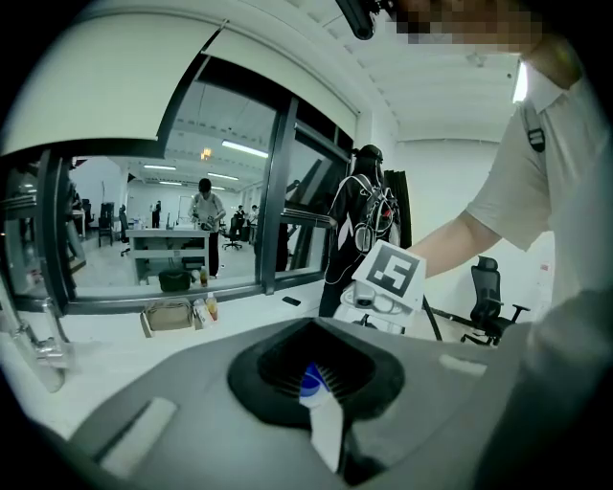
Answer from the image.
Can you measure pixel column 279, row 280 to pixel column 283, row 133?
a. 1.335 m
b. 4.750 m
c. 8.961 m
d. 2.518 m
a

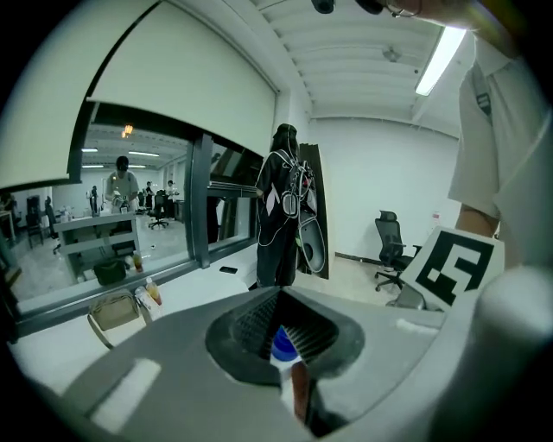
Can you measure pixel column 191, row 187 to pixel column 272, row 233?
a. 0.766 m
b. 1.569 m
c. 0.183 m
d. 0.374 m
a

